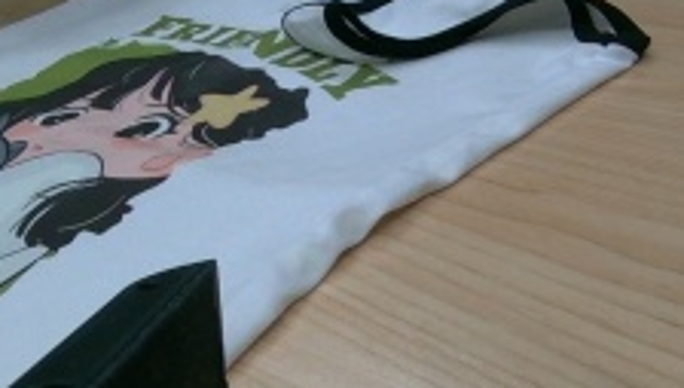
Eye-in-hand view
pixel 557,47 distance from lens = 29.2 cm
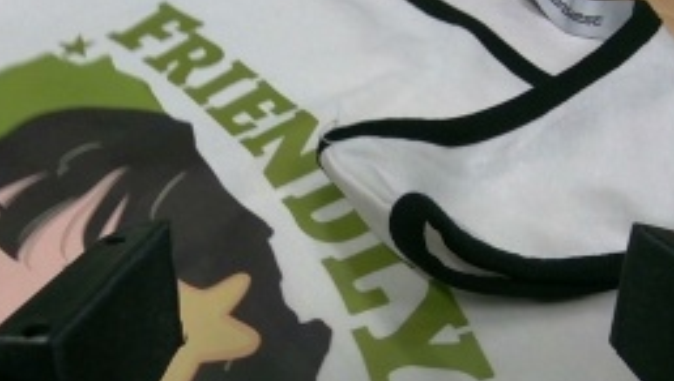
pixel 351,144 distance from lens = 15.1 cm
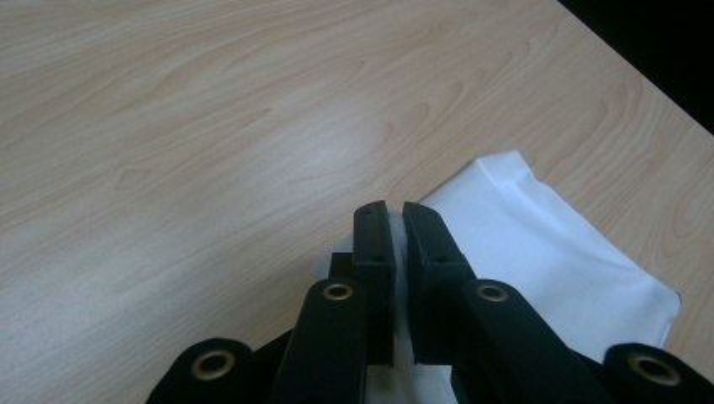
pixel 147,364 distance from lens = 18.5 cm
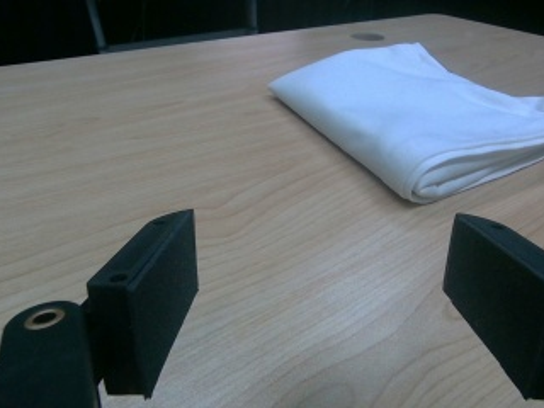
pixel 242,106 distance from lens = 32.5 cm
